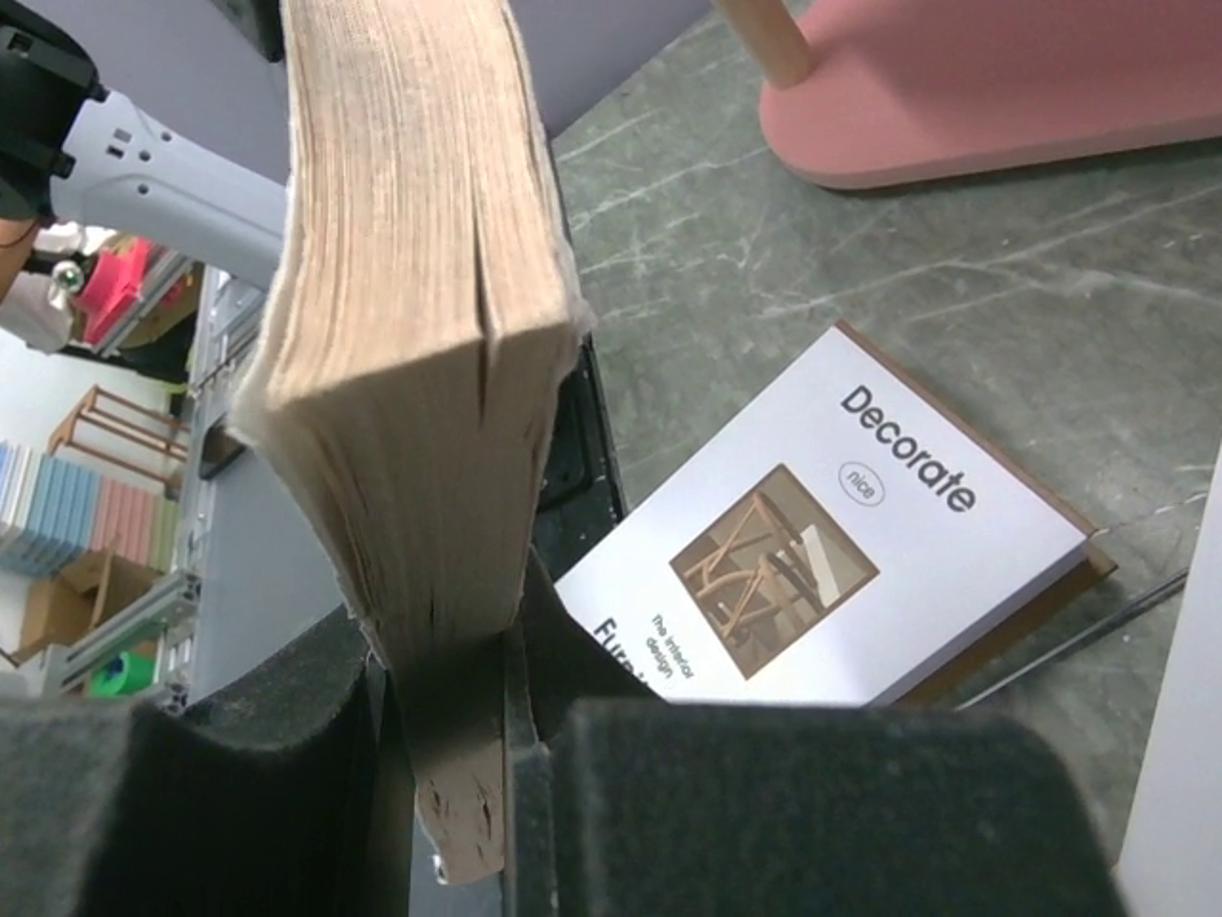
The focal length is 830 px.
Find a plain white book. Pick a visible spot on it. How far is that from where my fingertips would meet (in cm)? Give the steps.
Where the fingertips would meet: pixel (466, 559), depth ≈ 14.9 cm
Plain white book: pixel (844, 507), depth ≈ 37.2 cm
Ahead = object depth - fingertip depth = 37.2 - 14.9 = 22.3 cm
Right of the fingertips ≈ 16.2 cm
Down from the fingertips ≈ 0.5 cm
Total distance = √(ahead² + right² + down²) = √(22.3² + 16.2² + 0.5²) = 27.6 cm
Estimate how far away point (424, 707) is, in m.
0.099
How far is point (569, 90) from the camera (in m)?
0.734
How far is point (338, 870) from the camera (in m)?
0.063
